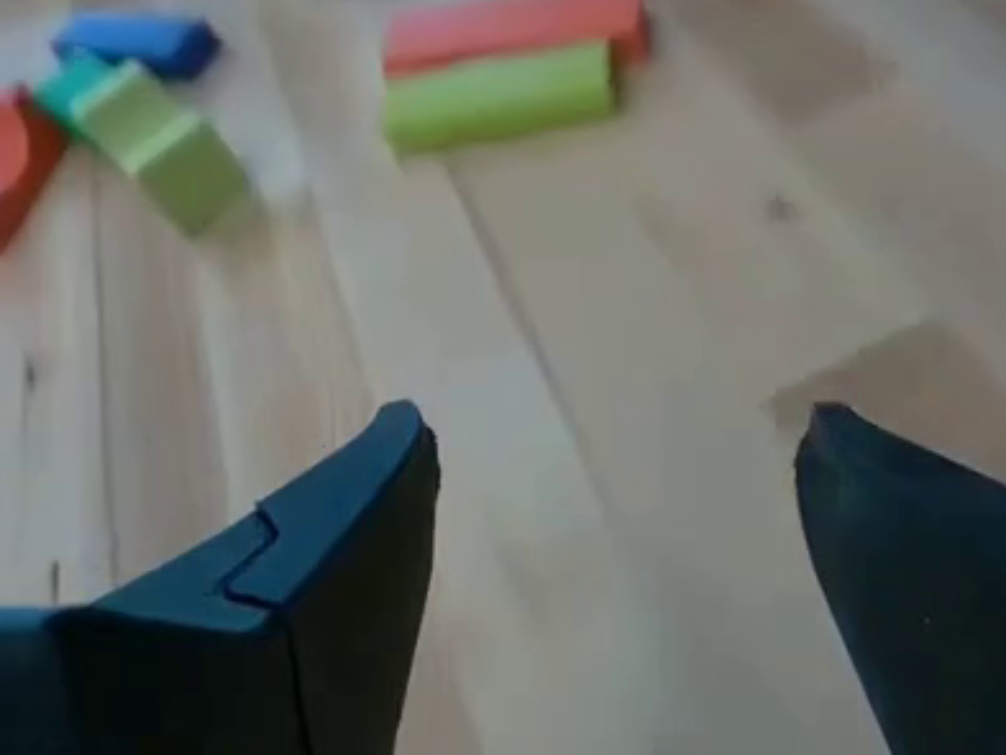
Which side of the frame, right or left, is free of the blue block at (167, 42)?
right
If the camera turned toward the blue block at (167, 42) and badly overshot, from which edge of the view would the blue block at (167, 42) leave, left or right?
right
